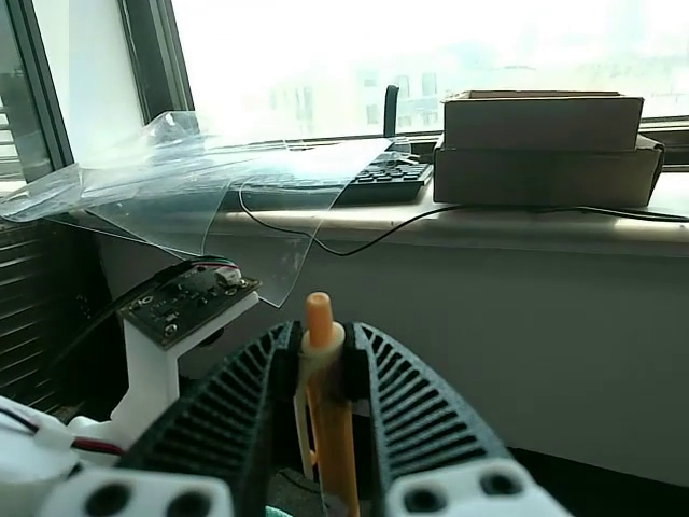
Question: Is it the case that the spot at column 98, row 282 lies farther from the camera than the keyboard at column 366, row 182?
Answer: yes

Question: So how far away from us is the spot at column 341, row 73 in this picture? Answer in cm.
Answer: 72.4 centimetres

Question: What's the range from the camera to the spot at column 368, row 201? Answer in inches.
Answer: 19.5 inches

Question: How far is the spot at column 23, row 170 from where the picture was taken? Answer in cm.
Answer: 69.6 centimetres

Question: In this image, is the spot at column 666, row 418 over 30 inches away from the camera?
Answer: no

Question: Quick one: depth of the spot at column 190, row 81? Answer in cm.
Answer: 81.3 centimetres

